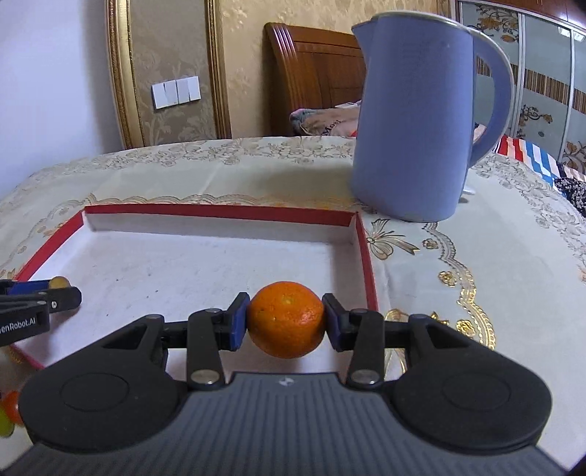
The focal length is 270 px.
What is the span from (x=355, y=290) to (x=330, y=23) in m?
1.45

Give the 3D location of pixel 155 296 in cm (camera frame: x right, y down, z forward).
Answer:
(-10.6, 5.3, 20.3)

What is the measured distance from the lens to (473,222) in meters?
0.28

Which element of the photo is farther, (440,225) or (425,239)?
(440,225)

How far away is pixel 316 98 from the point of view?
1097mm

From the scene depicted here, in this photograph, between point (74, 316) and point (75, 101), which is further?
point (75, 101)

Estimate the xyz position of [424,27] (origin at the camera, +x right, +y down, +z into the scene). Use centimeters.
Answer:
(13.4, -19.7, 18.2)

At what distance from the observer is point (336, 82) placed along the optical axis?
1153mm

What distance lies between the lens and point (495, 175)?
393mm

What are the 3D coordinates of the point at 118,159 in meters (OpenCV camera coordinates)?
(-0.370, -0.163, 0.512)

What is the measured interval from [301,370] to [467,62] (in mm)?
322

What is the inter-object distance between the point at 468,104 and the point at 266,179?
0.28m

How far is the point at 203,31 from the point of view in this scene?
0.75 m

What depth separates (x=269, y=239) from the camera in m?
0.26

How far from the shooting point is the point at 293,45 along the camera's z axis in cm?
96.1

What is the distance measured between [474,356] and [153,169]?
0.49 meters

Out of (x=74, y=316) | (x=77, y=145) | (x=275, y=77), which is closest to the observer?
(x=74, y=316)

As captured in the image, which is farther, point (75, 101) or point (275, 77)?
point (275, 77)

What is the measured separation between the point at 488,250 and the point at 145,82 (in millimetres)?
976

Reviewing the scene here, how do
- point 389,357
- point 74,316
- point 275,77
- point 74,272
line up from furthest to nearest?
point 275,77, point 74,272, point 74,316, point 389,357

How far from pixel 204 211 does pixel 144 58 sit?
2.586ft

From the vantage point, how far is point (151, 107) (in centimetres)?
77.3

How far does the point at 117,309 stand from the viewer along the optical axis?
189 mm
